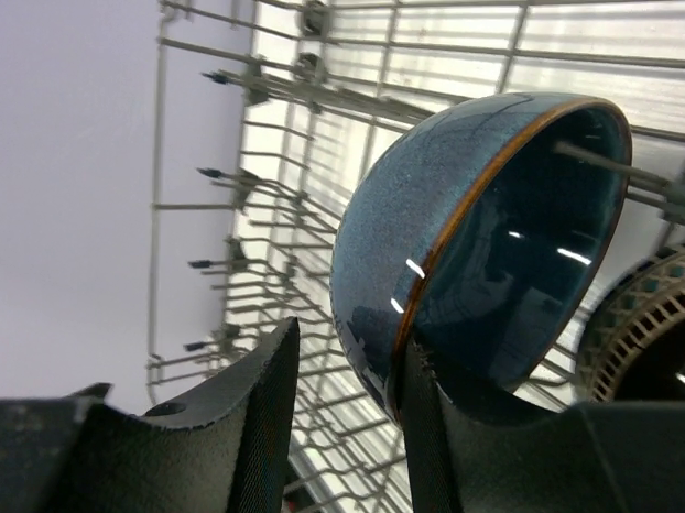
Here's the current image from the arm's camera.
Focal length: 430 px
The camera is separated from the point at (563, 257) by 7.4 inches.
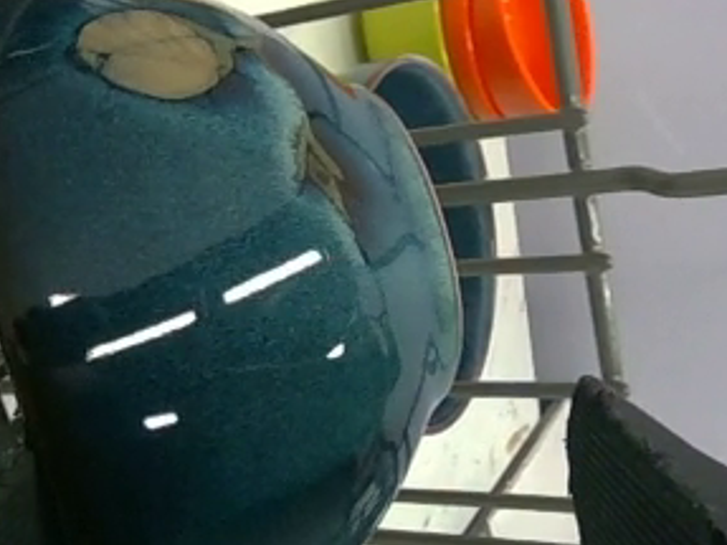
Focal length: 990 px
The camera is separated from the point at (310, 381) by 5.0 inches.
